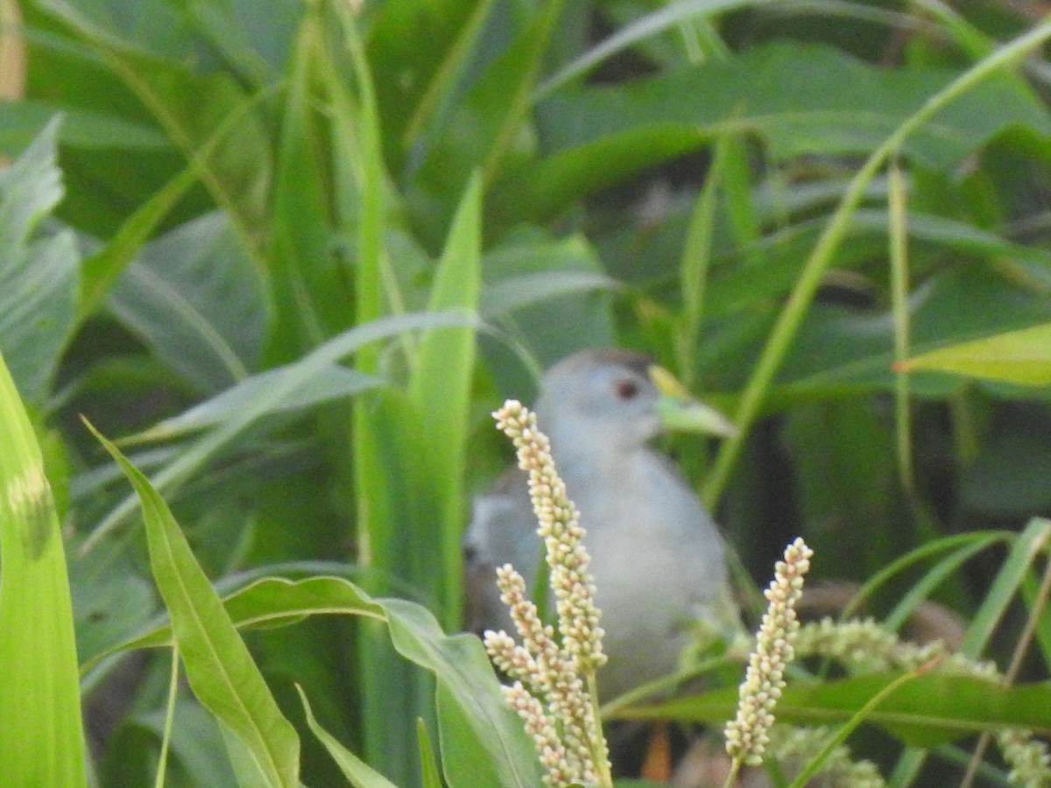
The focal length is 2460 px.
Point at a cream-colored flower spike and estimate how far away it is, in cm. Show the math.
Pixel: (767, 658)
Edge pixels: (736, 770), (800, 539)
Size in the image = √((800 − 736)² + (770 − 539)²) = 240 px
Real size ≈ 5.2 cm
Depth = focal length × real size / size in the image = 2460 × 5.2 / 240 = 53.3 cm
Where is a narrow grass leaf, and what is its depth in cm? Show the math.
Pixel: (270, 404)
Edge pixels: (81, 550), (469, 316)
Size in the image = √((469 − 81)² + (550 − 316)²) = 453 px
Real size ≈ 13.2 cm
Depth = focal length × real size / size in the image = 2460 × 13.2 / 453 = 71.7 cm
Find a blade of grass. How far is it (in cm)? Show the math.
Pixel: (450, 398)
Edge pixels: (440, 619), (475, 174)
Size in the image = √((475 − 440)² + (619 − 174)²) = 446 px
Real size ≈ 14.0 cm
Depth = focal length × real size / size in the image = 2460 × 14.0 / 446 = 77.2 cm
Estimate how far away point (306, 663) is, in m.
0.814
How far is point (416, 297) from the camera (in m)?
0.878
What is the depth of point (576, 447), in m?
0.951
